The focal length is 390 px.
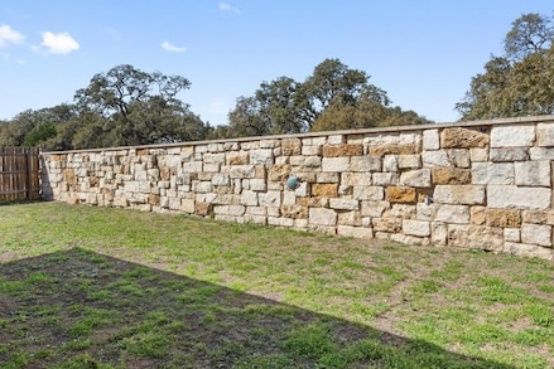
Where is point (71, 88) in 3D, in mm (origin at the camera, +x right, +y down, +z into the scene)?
(-14986, -7020, 27977)

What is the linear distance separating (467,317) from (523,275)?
1.44 m

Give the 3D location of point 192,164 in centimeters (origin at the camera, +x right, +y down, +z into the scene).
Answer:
(-176, -43, 806)

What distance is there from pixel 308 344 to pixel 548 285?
2613 millimetres

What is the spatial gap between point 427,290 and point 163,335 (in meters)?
2.39

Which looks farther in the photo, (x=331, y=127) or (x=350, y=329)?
(x=331, y=127)

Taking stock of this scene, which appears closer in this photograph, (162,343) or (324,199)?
(162,343)

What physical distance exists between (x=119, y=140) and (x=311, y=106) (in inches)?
538

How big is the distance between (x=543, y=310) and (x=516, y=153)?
6.92 ft

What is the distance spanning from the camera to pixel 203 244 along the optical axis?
566cm

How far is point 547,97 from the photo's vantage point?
15.9 m

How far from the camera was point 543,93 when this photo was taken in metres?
16.0

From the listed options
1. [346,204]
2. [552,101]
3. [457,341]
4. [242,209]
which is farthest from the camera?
[552,101]

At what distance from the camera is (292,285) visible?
3910 mm

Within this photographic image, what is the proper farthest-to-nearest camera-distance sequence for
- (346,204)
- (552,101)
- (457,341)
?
(552,101), (346,204), (457,341)

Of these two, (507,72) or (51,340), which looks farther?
(507,72)

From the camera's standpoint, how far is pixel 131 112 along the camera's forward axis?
26583 mm

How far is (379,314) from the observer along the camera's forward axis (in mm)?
3160

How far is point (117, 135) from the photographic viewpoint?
25.9 m

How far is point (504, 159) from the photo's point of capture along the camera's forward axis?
15.4ft

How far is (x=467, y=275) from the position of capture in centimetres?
408

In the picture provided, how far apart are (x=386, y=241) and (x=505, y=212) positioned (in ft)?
5.07

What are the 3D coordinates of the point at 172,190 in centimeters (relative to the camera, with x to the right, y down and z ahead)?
(-229, 13, 851)
